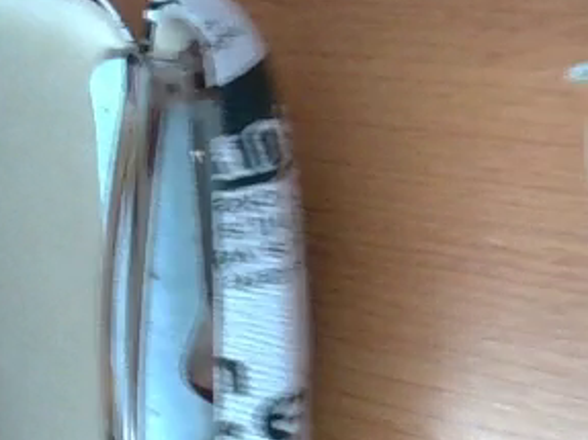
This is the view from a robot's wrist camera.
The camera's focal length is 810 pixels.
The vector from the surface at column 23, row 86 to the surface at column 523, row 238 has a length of 0.095 m.
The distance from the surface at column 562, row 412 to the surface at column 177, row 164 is 0.084 m.
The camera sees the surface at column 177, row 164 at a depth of 0.130 m.
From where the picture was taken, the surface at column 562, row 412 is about 0.149 m away.
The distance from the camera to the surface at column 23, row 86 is 0.151 m.
